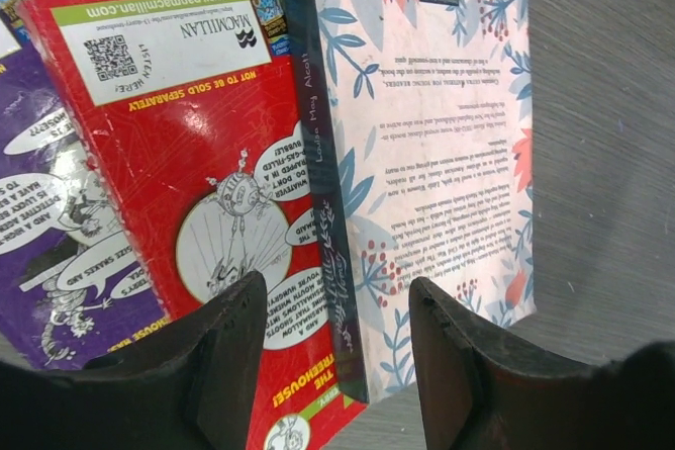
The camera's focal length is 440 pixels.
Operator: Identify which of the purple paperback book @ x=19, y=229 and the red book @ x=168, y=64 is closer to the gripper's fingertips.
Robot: the red book
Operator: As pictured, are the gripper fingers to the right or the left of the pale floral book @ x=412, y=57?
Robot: left
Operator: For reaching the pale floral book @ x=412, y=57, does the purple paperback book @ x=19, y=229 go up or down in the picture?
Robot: up
